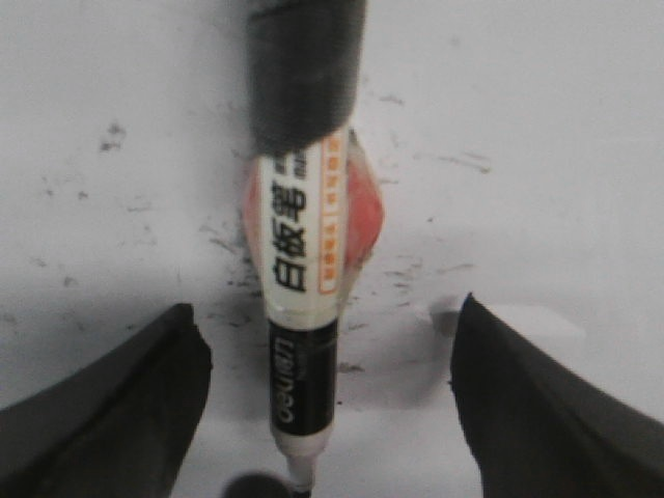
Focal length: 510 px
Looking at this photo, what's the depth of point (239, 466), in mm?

It's 141 millimetres away.

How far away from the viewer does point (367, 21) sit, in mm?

The depth is 91 millimetres.

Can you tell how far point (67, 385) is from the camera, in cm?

Point (67, 385) sits about 7.9 centimetres away.

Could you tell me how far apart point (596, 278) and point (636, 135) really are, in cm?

It's about 3.3 centimetres.

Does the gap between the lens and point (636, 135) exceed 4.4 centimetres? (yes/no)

yes

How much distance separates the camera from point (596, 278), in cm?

It's roughly 11.5 centimetres from the lens.

